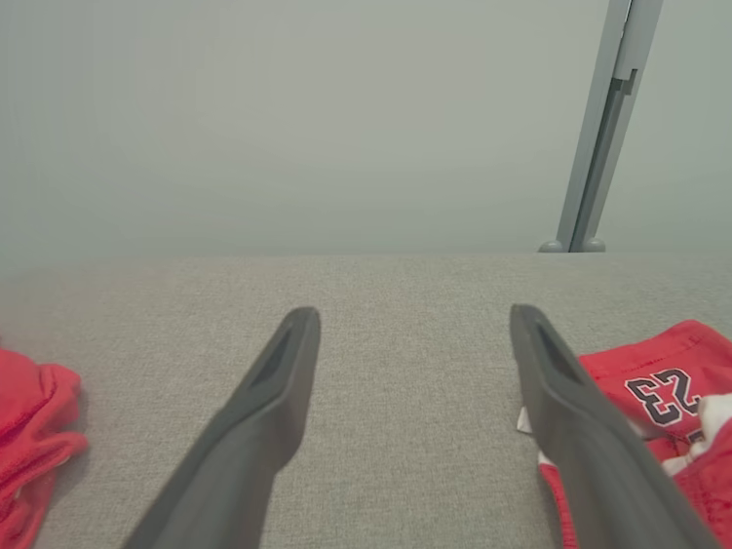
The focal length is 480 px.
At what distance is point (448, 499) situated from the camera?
0.222 metres

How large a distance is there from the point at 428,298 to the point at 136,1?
1.623 feet

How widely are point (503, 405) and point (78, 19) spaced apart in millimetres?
631

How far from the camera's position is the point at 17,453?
218 millimetres

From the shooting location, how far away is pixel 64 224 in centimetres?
70.7

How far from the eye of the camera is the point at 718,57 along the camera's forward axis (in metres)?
0.620

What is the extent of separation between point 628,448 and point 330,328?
0.935 ft

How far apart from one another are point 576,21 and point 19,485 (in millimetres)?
709

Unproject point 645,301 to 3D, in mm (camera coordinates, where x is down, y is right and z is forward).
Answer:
(22, 229, 367)

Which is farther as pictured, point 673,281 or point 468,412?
point 673,281

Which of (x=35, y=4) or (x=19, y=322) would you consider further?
(x=35, y=4)

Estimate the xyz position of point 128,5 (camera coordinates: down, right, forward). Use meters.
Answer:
(-0.307, -0.269, 0.577)

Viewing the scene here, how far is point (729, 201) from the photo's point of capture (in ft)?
2.394

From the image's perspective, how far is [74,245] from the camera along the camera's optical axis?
2.366 ft

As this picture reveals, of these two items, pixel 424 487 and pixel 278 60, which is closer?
pixel 424 487

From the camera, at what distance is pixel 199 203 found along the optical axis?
70.1 centimetres

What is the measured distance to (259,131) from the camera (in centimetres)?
65.5

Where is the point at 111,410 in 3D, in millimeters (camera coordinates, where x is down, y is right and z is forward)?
(77, -142, 283)

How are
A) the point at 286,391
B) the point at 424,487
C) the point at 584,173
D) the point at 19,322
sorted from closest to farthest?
1. the point at 286,391
2. the point at 424,487
3. the point at 19,322
4. the point at 584,173

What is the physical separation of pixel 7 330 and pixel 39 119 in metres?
0.386

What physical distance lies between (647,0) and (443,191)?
371 mm

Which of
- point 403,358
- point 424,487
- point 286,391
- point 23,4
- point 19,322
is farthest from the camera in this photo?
point 23,4

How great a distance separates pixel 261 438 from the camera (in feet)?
0.250
